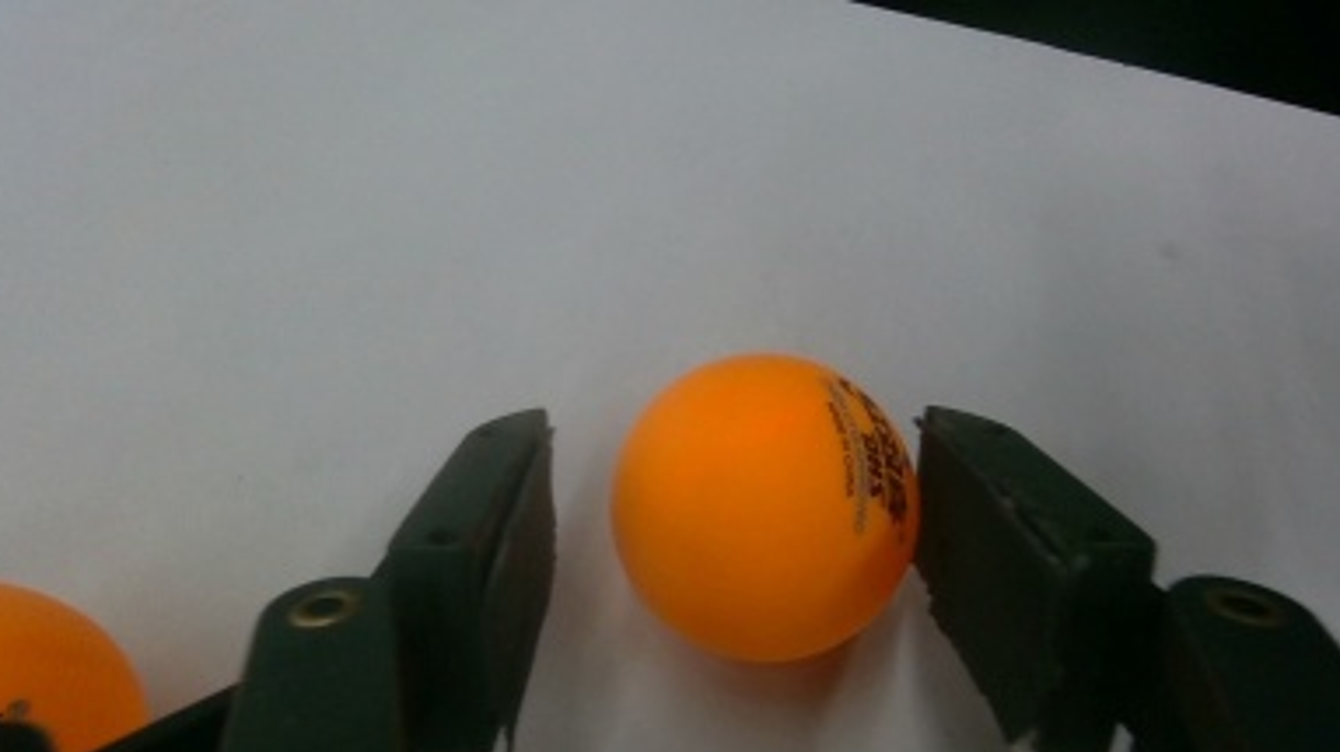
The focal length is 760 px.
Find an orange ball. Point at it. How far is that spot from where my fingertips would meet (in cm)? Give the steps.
Where the fingertips would meet: at (726, 470), depth ≈ 11.4 cm
Orange ball: at (764, 508), depth ≈ 7.5 cm
Forward = object depth − fingertip depth = 7.5 − 11.4 = -3.9 cm
Right of the fingertips ≈ 0.0 cm
Down from the fingertips ≈ 0.1 cm
Total distance = √(forward² + right² + down²) = √((-3.9)² + 0.0² + 0.1²) = 3.9 cm
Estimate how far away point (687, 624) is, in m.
0.08
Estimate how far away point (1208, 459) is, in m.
0.14
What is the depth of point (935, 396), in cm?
14.4
